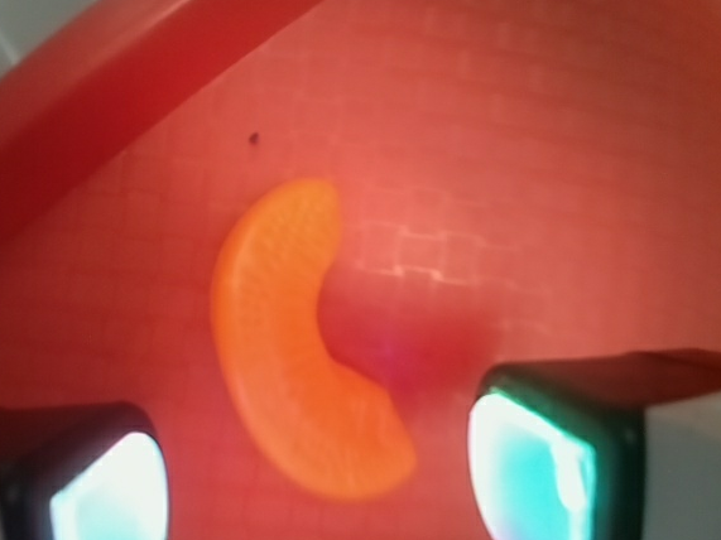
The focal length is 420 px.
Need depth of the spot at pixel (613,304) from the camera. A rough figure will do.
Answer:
About 0.10 m
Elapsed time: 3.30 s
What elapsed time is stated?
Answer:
The stated elapsed time is 3.30 s.
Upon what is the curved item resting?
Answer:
A red textured surface
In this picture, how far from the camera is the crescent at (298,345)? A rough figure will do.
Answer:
About 0.08 m
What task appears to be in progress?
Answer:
Possibly picking up a small item
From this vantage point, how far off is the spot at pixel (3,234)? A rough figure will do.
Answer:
About 0.08 m
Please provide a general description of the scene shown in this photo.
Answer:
A curved orange piece, resembling a citrus segment, rests on a red surface with a faint grid-like texture. Two dark gripper fingers with bright, pale blue-green areas enter from the lower left and lower right. A raised red edge crosses the upper left, and a small dark speck is visible near the orange piece.
